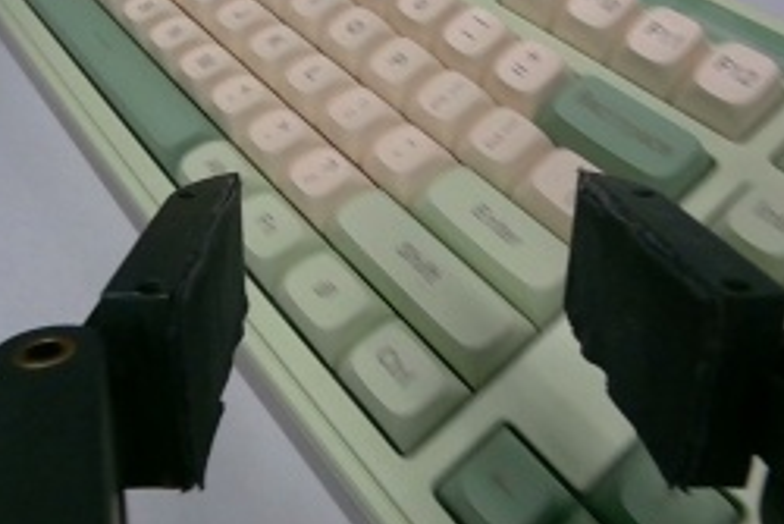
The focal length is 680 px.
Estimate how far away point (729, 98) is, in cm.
15.2
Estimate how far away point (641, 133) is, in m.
0.153
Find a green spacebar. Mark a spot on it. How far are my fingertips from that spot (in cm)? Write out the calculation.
Where the fingertips would meet: at (400, 218), depth: about 11.2 cm
Green spacebar: at (155, 108), depth: about 19.2 cm
Ahead = object depth - fingertip depth = 19.2 - 11.2 = 8.0 cm
Right of the fingertips: about -6.3 cm
Down from the fingertips: about -2.6 cm
Distance = sqrt(ahead^2 + right^2 + down^2) = sqrt(8.0^2 + (-6.3)^2 + (-2.6)^2) = 10.5 cm
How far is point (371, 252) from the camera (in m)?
0.151
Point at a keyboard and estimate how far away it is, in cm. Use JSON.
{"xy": [277, 20], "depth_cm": 20.6}
